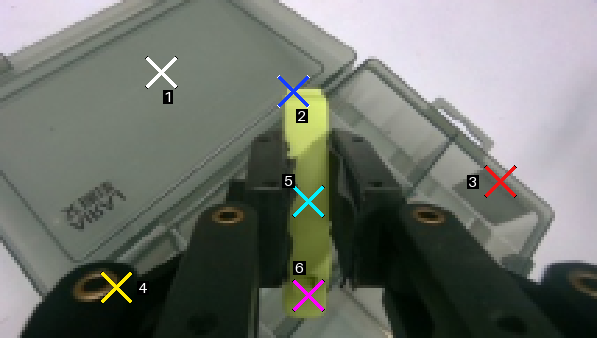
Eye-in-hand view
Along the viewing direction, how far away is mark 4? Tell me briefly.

It's about 5.9 centimeters away.

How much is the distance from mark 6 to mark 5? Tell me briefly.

Roughly 2.5 centimeters in a straight line.

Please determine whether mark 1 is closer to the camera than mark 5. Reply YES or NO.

NO

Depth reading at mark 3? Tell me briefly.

Roughly 20.3 centimeters.

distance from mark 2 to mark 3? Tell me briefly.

Around 15.6 centimeters.

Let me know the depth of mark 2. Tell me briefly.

Depth: 10.0 centimeters.

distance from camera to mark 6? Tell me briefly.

9.3 centimeters from the camera.

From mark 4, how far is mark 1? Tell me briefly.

Roughly 18.6 centimeters.

